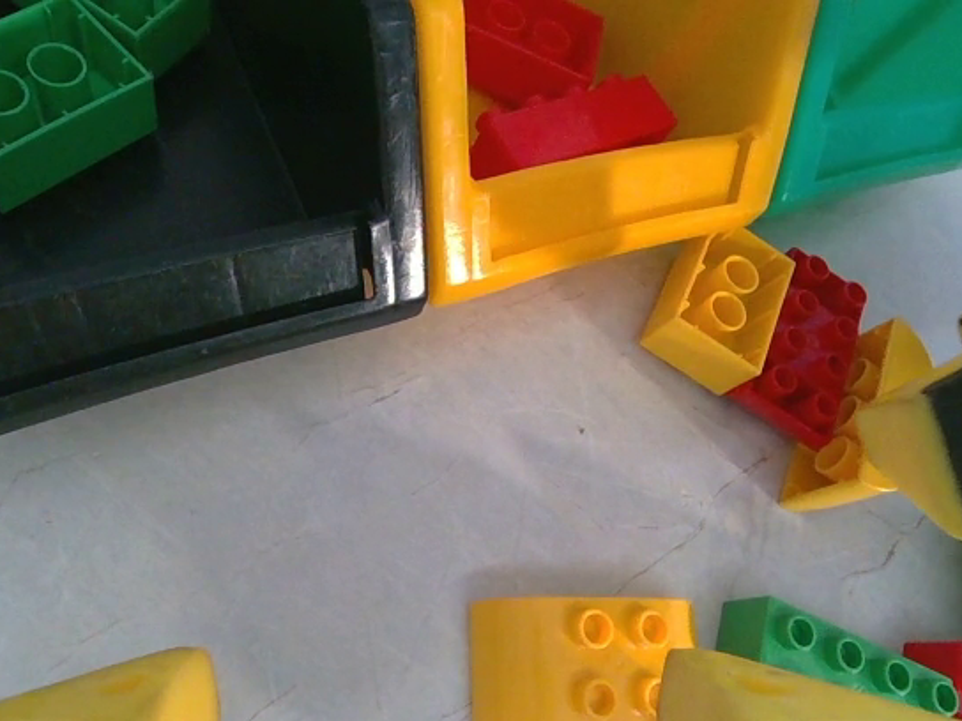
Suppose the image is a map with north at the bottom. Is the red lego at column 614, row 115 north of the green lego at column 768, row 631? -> no
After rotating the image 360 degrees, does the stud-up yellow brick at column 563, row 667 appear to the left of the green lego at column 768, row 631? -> yes
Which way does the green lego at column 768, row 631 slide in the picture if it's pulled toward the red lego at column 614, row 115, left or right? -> left
